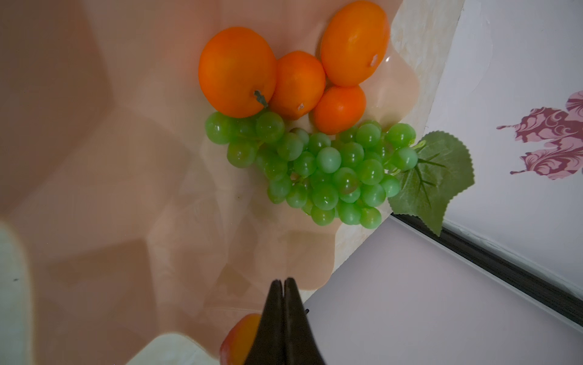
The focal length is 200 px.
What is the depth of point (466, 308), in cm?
42.6
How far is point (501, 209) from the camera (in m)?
0.45
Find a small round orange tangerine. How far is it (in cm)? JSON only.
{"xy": [339, 110], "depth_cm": 14.8}
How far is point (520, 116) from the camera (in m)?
0.37
